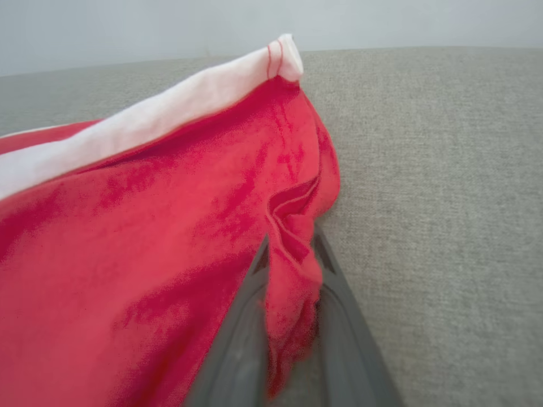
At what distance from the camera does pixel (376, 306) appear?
0.08 m.
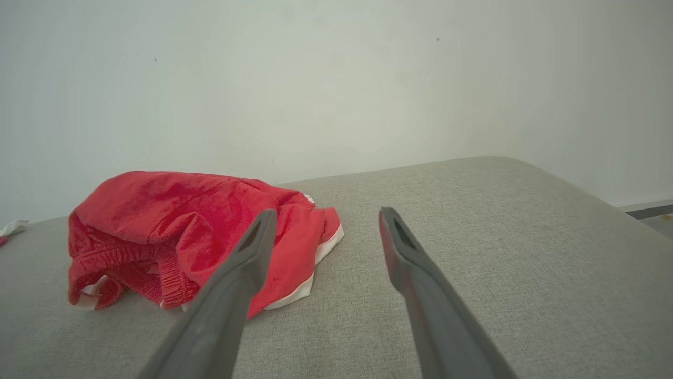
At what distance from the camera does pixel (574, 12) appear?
0.50 m.
